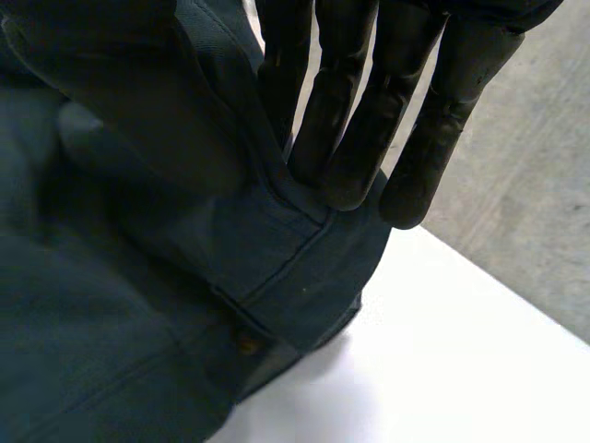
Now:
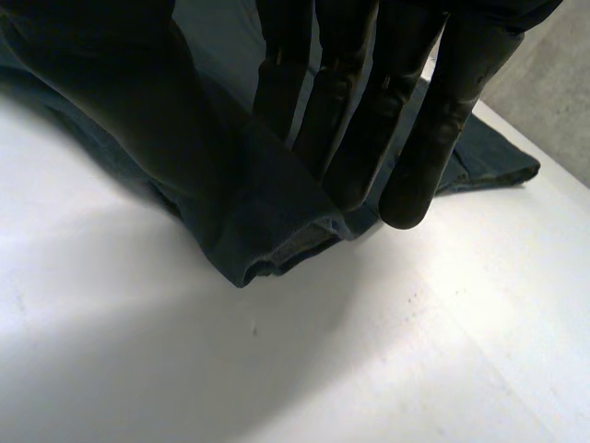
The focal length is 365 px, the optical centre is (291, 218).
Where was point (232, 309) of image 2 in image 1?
out of view
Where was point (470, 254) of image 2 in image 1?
out of view
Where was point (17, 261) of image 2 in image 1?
out of view
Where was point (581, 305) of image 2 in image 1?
out of view
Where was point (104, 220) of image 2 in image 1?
out of view
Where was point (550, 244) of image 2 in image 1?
out of view
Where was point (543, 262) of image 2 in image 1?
out of view
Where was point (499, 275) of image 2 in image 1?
out of view
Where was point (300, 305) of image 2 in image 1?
out of view
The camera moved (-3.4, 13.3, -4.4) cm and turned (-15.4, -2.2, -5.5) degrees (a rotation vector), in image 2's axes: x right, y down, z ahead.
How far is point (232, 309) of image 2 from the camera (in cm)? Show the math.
In image 1: out of view, so can't triangulate
Estimated depth ≈ 13.7 cm
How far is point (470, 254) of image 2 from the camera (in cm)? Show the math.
In image 1: out of view, so can't triangulate
Estimated depth ≈ 22.6 cm
